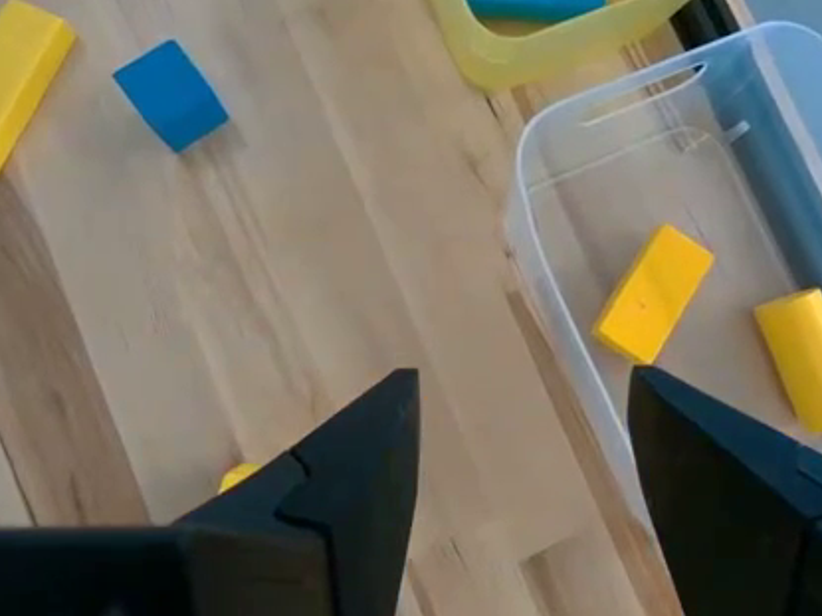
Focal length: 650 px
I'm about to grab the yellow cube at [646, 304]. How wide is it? 3.1cm
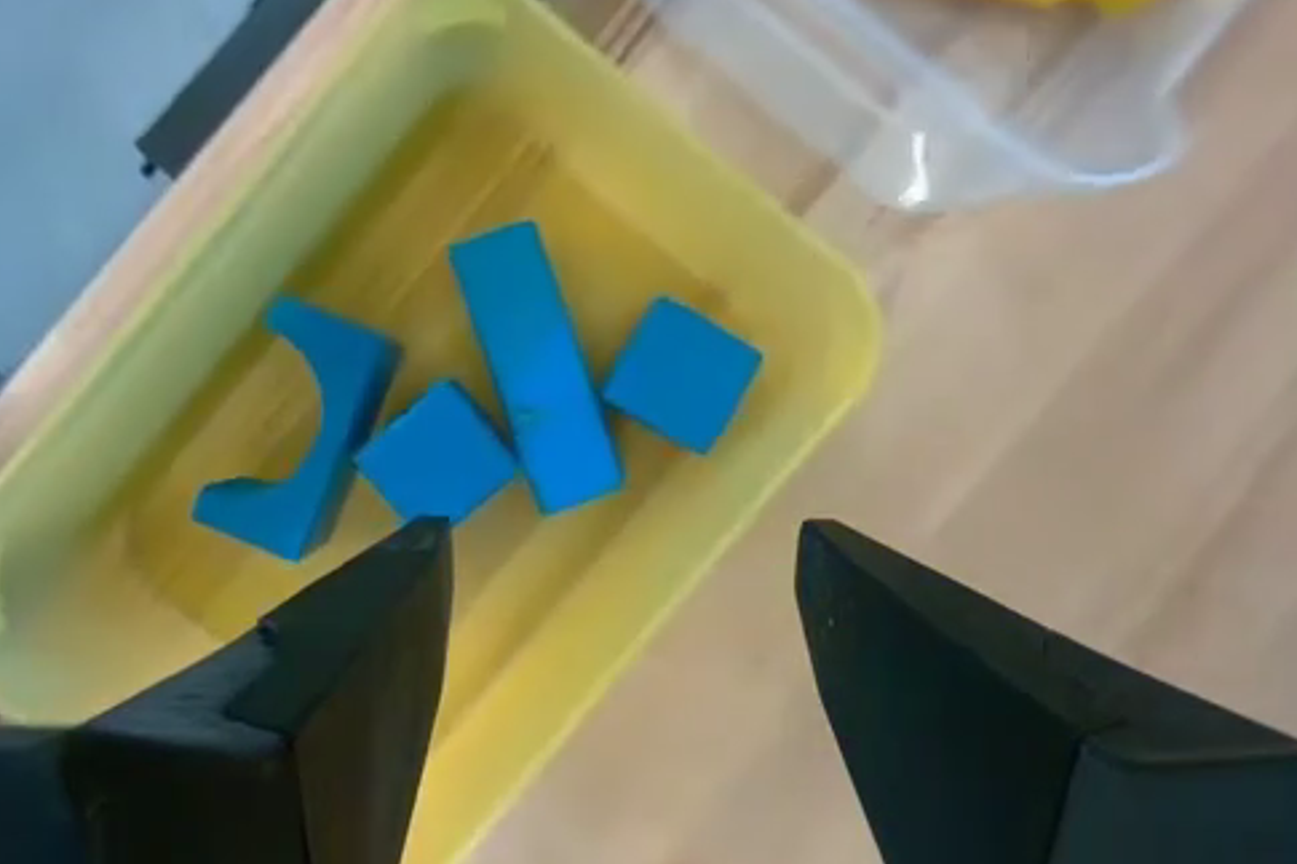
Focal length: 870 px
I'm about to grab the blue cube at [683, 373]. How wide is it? 3.1cm
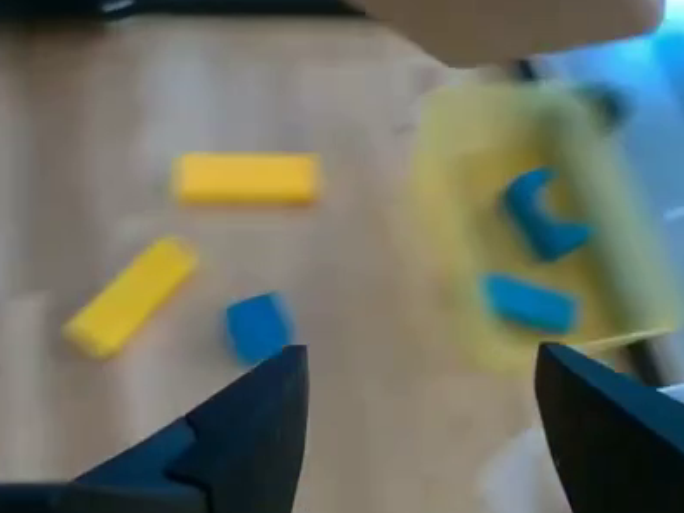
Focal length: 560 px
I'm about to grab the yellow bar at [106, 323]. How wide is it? 2.8cm
